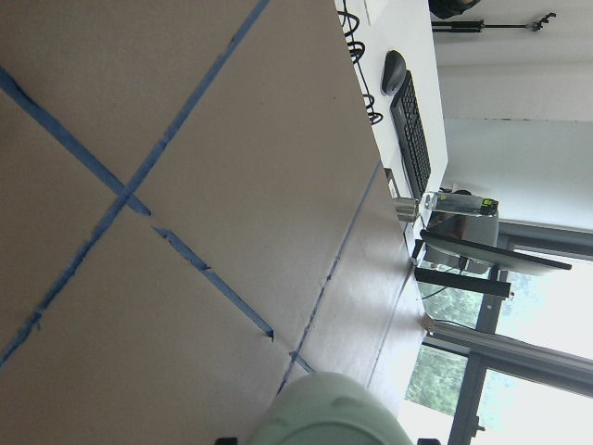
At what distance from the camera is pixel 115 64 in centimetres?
33.2

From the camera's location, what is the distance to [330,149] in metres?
0.674

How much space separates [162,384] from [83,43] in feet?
1.048

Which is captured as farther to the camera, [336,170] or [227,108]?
[336,170]

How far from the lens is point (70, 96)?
0.306 m

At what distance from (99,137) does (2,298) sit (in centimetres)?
13.2

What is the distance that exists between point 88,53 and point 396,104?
819mm

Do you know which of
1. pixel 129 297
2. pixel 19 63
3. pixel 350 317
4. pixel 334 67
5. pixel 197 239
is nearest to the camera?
pixel 19 63

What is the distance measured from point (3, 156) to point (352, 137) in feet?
1.824

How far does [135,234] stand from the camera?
1.229ft

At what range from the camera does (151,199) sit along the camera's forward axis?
15.10 inches

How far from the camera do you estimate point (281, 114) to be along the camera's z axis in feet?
1.778

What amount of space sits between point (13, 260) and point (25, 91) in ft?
0.369

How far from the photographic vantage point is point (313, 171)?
25.16 inches

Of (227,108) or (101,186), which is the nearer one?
(101,186)

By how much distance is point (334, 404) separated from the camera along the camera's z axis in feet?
0.451

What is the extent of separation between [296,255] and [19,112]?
0.418 meters

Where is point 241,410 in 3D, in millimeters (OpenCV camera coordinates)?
(-73, 244, 569)

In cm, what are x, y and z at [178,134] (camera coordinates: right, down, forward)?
(-11.0, -8.3, 39.9)

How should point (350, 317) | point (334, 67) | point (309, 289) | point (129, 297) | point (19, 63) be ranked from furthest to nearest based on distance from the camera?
point (350, 317), point (309, 289), point (334, 67), point (129, 297), point (19, 63)

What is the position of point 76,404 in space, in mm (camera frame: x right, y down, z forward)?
(-180, 147, 351)

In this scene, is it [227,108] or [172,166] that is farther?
[227,108]

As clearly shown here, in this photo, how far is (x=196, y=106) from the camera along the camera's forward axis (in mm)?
413
